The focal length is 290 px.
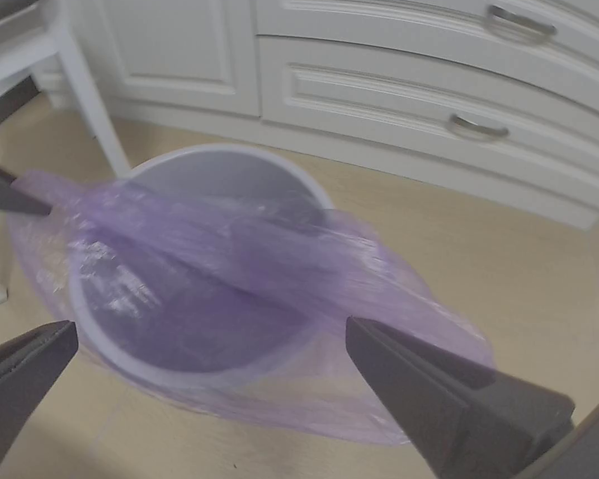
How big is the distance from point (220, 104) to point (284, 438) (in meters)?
0.597

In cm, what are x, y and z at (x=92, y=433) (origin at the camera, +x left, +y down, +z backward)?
(25.5, 28.8, -30.4)

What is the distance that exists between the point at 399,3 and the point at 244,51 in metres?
0.267

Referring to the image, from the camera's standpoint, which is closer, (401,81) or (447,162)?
(401,81)

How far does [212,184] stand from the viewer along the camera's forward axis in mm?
312

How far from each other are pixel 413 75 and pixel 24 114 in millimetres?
1206

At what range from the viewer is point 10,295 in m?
0.369

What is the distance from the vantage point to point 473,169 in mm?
548

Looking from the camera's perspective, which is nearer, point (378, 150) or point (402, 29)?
point (402, 29)

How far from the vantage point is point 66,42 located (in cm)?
20.3

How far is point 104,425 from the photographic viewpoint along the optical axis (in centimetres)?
31.5

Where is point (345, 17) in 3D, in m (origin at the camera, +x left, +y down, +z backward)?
(-0.090, -0.315, -0.361)

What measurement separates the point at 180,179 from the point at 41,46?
0.231 m

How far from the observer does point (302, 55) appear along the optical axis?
431mm

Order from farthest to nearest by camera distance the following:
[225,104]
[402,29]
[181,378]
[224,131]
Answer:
[224,131]
[225,104]
[402,29]
[181,378]

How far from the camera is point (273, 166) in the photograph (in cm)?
27.5

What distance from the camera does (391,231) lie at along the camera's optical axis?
21.38 inches

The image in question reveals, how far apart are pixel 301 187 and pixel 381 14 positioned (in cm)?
30.6

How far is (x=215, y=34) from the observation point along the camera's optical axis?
1.371ft

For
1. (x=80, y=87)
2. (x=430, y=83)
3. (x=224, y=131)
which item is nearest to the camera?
(x=80, y=87)

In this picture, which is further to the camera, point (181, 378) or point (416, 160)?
point (416, 160)

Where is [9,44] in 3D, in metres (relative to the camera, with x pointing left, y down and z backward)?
(0.290, -0.197, -0.153)

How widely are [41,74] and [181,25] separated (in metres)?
0.602
